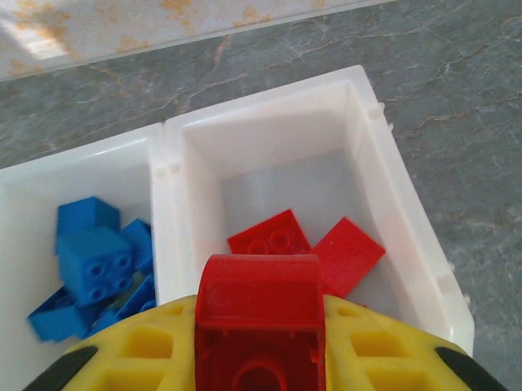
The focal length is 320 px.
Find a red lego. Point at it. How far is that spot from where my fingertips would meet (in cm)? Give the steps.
Where the fingertips would meet: at (265, 312), depth: about 9.3 cm
Red lego: at (259, 326), depth: about 7.4 cm
Forward = object depth - fingertip depth = 7.4 - 9.3 = -1.9 cm
Right of the fingertips: about -0.1 cm
Down from the fingertips: about -0.4 cm
Distance = sqrt(forward^2 + right^2 + down^2) = sqrt((-1.9)^2 + (-0.1)^2 + (-0.4)^2) = 1.9 cm
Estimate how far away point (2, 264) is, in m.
0.185
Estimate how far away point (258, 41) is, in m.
0.311
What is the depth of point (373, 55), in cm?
27.8
